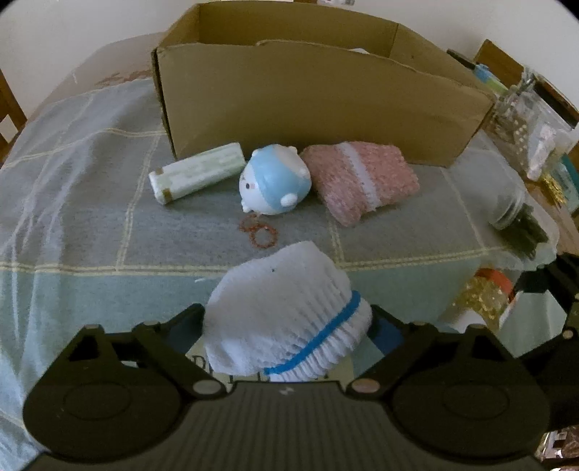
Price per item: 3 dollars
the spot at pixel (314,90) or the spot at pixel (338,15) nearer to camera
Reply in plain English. It's the spot at pixel (314,90).
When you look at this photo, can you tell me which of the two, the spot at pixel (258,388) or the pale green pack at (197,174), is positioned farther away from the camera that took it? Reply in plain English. The pale green pack at (197,174) is deeper.
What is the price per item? 3 dollars
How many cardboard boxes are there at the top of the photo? Just one
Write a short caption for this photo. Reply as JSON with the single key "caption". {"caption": "A black gripper around a white wrapped bundle on a cloth-covered table, with a cardboard box behind"}
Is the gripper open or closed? The gripper is open, with its two fingers apart.
